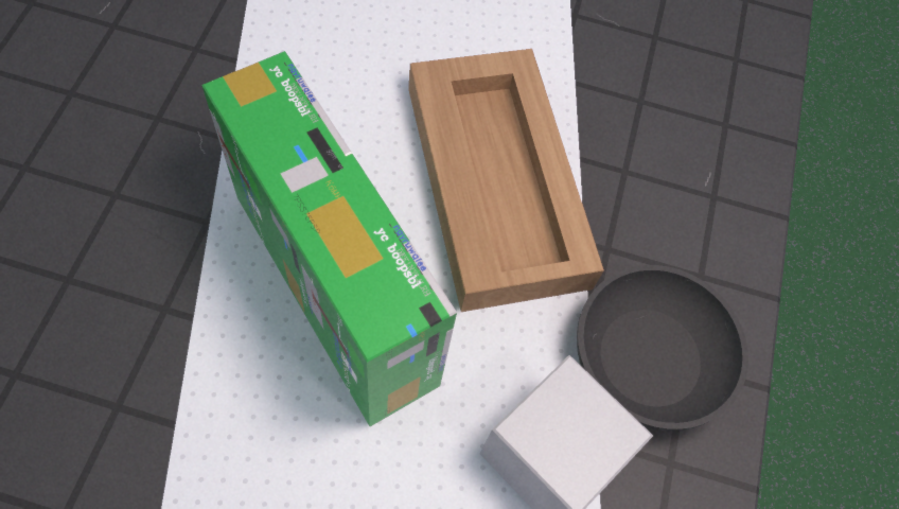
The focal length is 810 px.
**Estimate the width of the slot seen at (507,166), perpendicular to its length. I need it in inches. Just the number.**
1.5

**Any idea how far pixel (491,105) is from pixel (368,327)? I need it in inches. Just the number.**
8.3

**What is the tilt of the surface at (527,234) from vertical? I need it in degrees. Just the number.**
90

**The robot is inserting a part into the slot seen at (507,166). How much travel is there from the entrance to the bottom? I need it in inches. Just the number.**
0.6

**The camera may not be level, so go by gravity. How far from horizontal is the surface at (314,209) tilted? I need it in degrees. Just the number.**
0

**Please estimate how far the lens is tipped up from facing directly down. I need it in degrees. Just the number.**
26

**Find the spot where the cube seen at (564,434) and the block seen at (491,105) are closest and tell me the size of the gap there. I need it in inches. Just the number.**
1.9

